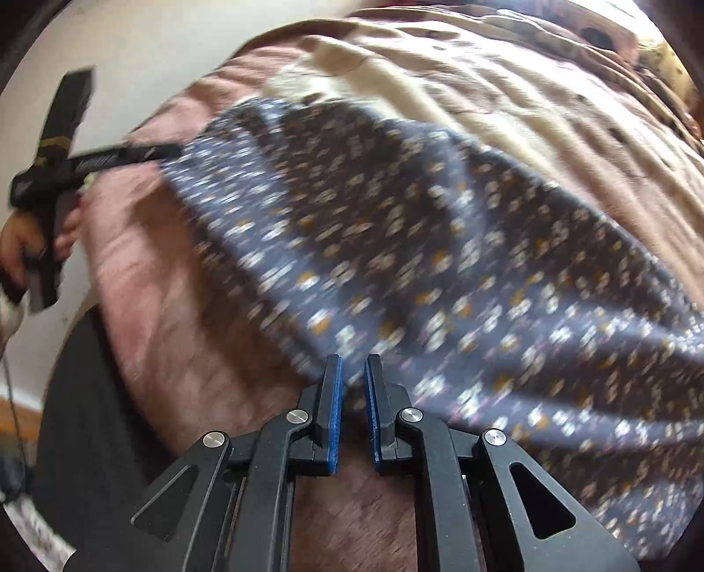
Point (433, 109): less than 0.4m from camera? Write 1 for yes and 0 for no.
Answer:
1
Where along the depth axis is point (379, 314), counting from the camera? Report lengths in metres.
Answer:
0.136
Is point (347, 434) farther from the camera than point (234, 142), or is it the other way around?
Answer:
point (234, 142)
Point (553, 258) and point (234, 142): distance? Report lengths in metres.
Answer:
0.299
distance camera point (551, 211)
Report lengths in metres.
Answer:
0.126
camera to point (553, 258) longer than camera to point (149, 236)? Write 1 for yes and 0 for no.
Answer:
0
